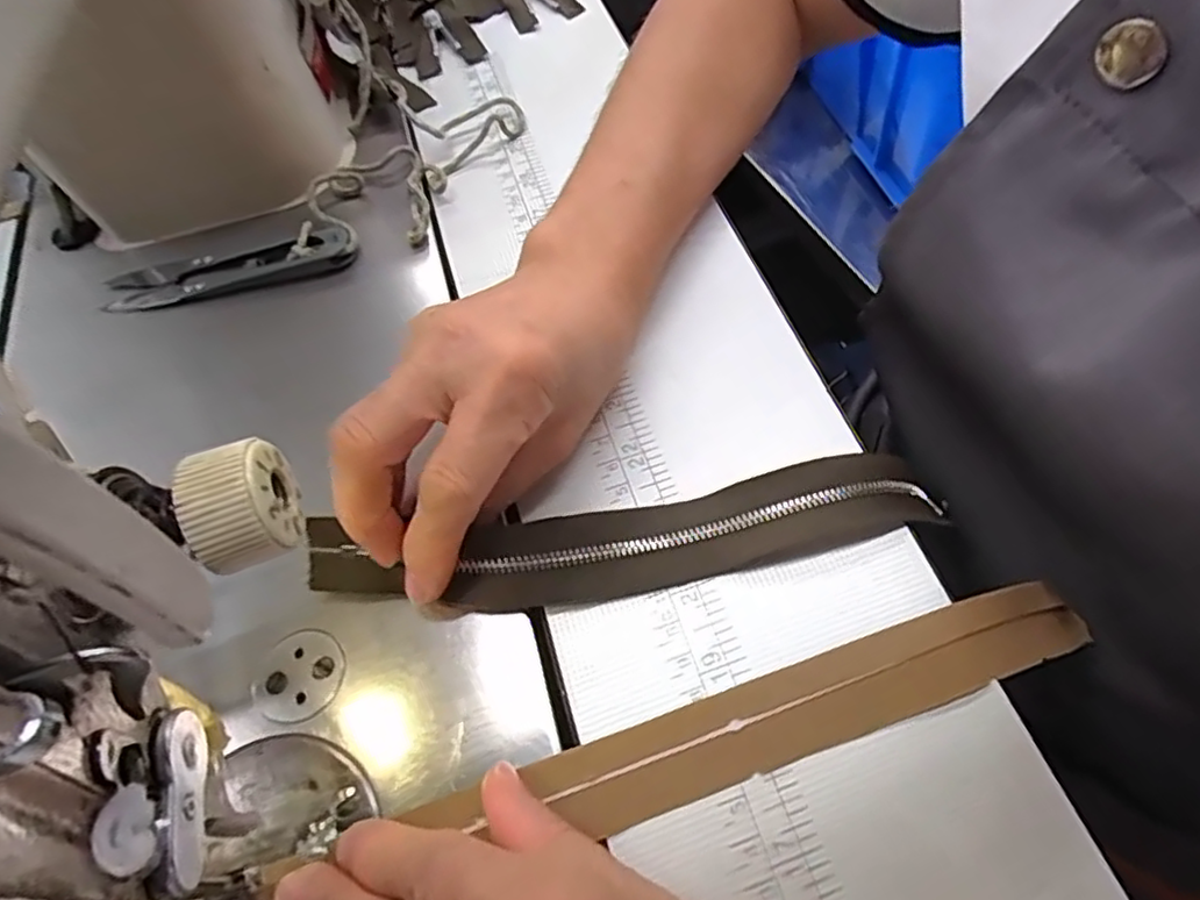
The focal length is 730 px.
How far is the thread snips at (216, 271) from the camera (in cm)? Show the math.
Edge pixels: (106, 304), (359, 248)
Real size ≈ 11.0 cm
Size in pixels = √((359 − 106)² + (304 − 248)²) = 259 px
Depth = focal length × real size / size in pixels = 730 × 11.0 / 259 = 31.0 cm
